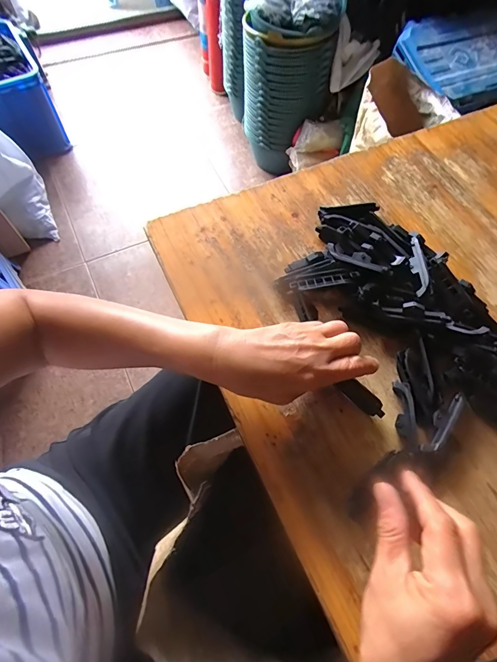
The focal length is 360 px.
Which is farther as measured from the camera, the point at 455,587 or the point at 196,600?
the point at 196,600

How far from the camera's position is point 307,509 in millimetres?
302

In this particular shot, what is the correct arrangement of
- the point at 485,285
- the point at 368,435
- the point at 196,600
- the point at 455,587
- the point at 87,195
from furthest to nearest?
1. the point at 87,195
2. the point at 196,600
3. the point at 485,285
4. the point at 368,435
5. the point at 455,587

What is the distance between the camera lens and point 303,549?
0.292 m

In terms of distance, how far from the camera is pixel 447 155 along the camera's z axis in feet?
1.628

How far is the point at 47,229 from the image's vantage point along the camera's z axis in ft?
4.606

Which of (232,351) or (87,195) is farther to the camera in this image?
(87,195)

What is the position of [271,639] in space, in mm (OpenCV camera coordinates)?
(28, 371, 446)

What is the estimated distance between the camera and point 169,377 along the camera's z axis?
0.464 m

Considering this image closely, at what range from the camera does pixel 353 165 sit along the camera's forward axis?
0.480 metres

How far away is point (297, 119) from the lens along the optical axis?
50.73 inches

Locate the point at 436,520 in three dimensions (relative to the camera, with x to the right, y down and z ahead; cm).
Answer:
(11.3, 11.3, 21.8)

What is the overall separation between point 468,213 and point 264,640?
1.918 ft

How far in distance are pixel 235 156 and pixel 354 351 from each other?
145.9cm

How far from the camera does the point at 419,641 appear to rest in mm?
194

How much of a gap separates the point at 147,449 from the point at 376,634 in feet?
1.061

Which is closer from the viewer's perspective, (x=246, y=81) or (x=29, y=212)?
(x=246, y=81)

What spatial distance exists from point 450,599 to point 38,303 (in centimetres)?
37.1

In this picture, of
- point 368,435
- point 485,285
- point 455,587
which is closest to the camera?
point 455,587

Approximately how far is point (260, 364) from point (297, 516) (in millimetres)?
130

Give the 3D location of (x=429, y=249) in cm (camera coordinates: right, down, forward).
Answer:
(21.1, -9.6, 41.7)

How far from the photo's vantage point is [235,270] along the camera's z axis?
1.312 feet

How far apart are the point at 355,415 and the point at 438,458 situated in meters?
0.077
